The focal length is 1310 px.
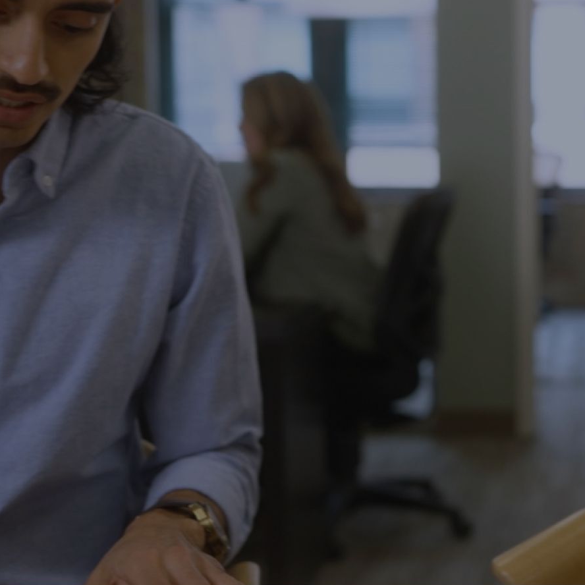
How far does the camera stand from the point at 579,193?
842cm

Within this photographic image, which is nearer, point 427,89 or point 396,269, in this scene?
point 396,269

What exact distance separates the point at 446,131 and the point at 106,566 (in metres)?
3.60

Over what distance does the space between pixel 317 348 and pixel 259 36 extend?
5.54 feet

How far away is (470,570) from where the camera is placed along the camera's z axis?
3.25 metres

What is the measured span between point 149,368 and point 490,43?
3292 mm

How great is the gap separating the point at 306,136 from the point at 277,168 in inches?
5.8

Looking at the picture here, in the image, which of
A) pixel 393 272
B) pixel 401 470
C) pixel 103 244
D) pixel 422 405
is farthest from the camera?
pixel 422 405

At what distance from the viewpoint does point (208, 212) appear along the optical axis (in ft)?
4.64

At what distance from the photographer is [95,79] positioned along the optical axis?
148cm

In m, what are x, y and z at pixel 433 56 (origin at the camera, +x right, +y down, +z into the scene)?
(0.49, -0.82, 4.54)

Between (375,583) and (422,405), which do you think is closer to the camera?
(375,583)

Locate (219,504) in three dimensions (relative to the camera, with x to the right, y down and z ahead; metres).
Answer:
(-0.07, 0.21, 1.31)

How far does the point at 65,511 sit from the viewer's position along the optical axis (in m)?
1.36

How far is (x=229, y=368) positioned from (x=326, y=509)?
2171 millimetres

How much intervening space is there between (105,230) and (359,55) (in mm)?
3355

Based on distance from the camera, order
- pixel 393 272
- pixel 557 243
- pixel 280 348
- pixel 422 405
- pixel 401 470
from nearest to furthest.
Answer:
pixel 280 348 < pixel 393 272 < pixel 401 470 < pixel 422 405 < pixel 557 243

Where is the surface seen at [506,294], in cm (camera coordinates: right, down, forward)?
(74, 1, 458)

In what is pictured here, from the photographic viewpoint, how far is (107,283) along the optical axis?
133 centimetres

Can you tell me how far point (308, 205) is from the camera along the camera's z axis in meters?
3.74

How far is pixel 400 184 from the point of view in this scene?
4.72m

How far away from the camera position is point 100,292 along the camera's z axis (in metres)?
1.33

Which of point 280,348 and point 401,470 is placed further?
point 401,470
